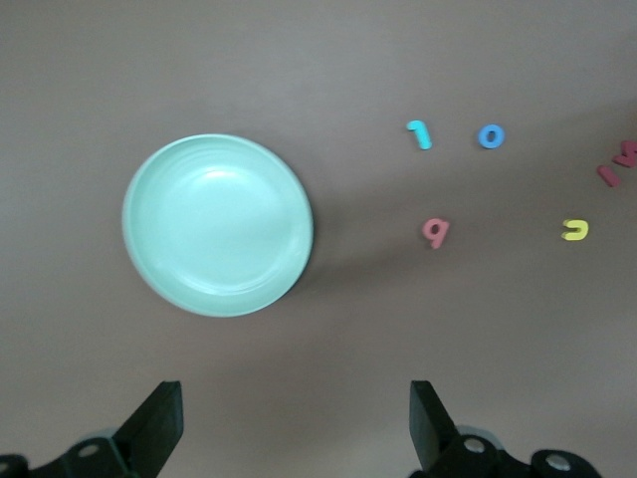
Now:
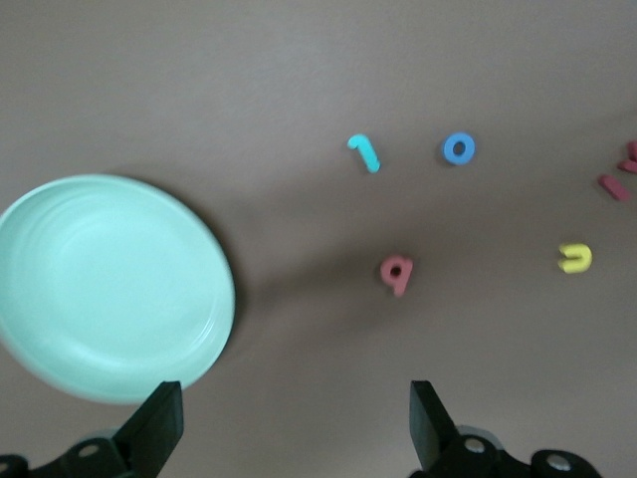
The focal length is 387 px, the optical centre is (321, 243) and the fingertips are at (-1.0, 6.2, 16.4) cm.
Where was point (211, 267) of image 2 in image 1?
[296, 213]
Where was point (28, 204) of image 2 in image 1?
[166, 153]
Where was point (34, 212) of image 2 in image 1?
[167, 160]
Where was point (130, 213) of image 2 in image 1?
[239, 167]
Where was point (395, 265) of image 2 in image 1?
[435, 224]
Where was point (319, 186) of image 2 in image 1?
[382, 158]
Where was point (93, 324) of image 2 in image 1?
[196, 253]
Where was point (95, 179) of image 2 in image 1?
[221, 137]
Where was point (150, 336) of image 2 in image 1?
[238, 267]
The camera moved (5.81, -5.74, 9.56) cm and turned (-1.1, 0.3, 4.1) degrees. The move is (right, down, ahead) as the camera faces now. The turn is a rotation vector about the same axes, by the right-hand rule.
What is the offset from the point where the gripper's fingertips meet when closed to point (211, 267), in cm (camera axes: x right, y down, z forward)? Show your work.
In image 1: (296, 213)
Lens distortion: small
With the camera's turn undone = (296, 213) rotated by (1.1, -0.3, -4.1) degrees = (292, 207)
Shift in x = 292 - 211 = 81 px
Pixels from centre = 292 - 321 = -29 px
Depth = (focal length · move right - pixels from centre · move ahead) / shift = (387 · 5.81 - (-29) · 9.56) / 81 = (2248.47 - (-277.24)) / 81 = 2525.71 / 81 = 31.2 cm
Right of the camera = (x - centre x) · depth / focal length = (211 - 321) · 31.2 / 387 = -8.9 cm
Down from the camera = (y - centre y) · depth / focal length = (267 - 243) · 31.2 / 387 = 1.9 cm
Offset = (right, down, depth) - fingertips = (-8.9, 1.9, 31.2) - (-1.0, 6.2, 16.4) = (-7.9, -4.3, 14.8) cm
Between the fingers? no
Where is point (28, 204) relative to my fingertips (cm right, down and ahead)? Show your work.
In image 1: (166, 153)
Lens distortion: small
With the camera's turn undone = (166, 153) rotated by (1.1, -0.3, -4.1) degrees = (157, 156)
Shift in x = 157 - 28 = 129 px
Pixels from centre = 157 - 321 = -164 px
Depth = (focal length · move right - pixels from centre · move ahead) / shift = (387 · 5.81 - (-164) · 9.56) / 129 = (2248.47 - (-1567.84)) / 129 = 3816.31 / 129 = 29.6 cm
Right of the camera ≈ -22.7 cm
Down from the camera ≈ -3.0 cm
Offset = (right, down, depth) - fingertips = (-22.7, -3.0, 29.6) - (-1.0, 6.2, 16.4) = (-21.7, -9.2, 13.2) cm
Between the fingers? no
